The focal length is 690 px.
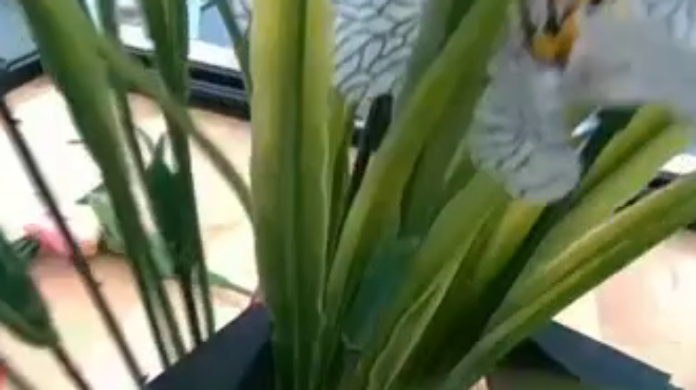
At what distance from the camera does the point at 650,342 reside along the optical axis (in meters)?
0.477

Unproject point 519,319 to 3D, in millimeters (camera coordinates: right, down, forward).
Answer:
(22, 16, 87)

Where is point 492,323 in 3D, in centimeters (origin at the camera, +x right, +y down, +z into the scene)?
(1.8, 1.6, 8.7)

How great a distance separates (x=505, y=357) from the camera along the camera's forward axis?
92 millimetres

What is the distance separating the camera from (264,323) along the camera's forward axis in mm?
93

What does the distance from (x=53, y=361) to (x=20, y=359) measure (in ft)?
0.059

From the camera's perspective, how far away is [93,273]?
434 mm

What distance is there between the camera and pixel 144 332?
1.306ft

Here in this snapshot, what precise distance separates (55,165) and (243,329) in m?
0.508

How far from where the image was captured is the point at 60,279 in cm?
42.6

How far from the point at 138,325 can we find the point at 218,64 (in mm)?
397

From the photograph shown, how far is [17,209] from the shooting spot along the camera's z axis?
480mm

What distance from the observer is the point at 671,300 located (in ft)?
1.734
